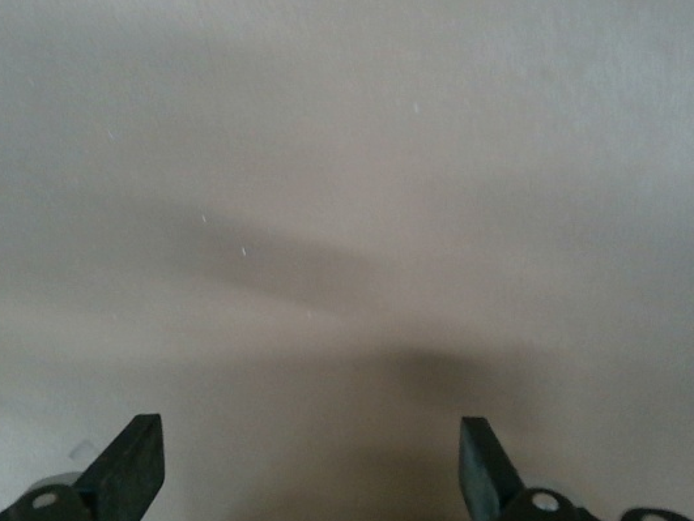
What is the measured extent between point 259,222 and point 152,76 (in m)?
0.084

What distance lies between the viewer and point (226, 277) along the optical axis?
0.265 metres

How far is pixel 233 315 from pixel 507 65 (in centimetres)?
18.2

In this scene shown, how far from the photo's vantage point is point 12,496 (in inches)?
12.99

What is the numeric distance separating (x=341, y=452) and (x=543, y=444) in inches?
4.58

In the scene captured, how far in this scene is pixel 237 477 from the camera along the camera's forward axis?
12.33 inches

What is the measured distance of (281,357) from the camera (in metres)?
0.280

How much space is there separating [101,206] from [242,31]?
0.113 metres

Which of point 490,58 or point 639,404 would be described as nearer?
point 490,58

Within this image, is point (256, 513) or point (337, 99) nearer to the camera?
point (337, 99)

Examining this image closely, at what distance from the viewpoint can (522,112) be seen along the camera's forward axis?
227 mm

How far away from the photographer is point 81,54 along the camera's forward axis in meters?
0.229

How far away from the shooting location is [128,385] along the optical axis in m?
0.293

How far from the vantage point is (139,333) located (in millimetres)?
280

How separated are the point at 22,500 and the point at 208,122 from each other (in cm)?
17.5

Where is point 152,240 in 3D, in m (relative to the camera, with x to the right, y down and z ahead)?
(-0.100, -0.010, 0.260)

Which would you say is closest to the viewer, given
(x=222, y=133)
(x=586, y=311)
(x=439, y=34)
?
(x=439, y=34)

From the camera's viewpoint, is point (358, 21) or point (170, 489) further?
point (170, 489)

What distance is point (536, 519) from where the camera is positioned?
10.1 cm

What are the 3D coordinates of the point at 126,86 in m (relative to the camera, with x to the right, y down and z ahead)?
(-0.103, -0.081, 0.233)

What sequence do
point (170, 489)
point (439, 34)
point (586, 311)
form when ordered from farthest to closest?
point (170, 489), point (586, 311), point (439, 34)

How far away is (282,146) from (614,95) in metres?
0.151

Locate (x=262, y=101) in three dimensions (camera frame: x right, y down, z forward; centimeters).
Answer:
(-3.9, -7.4, 23.2)
